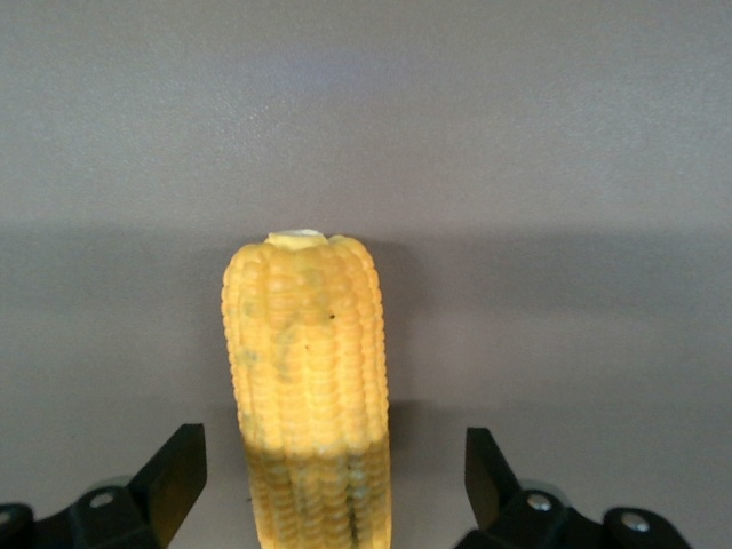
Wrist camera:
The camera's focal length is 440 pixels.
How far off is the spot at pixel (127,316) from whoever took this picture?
16.6 cm.

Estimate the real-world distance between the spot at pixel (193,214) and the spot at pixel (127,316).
4.7 cm.

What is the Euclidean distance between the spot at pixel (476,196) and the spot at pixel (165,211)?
11.1 cm.

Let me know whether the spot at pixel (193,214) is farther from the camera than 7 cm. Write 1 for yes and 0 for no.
1

